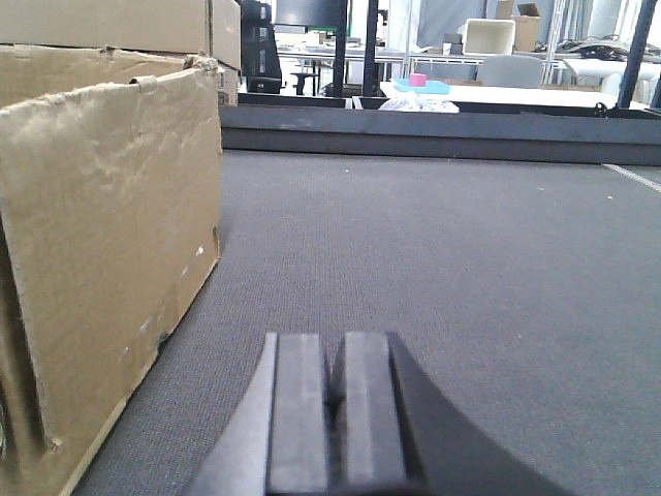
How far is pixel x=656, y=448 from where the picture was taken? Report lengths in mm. About 307 millimeters
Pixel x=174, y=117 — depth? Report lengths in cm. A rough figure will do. About 35 centimeters
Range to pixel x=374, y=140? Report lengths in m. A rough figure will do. About 0.94 meters
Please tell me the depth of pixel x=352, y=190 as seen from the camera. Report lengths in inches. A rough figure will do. About 29 inches
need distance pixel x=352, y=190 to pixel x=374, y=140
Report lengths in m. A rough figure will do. About 0.22 meters
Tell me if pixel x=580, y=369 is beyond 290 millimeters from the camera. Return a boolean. True
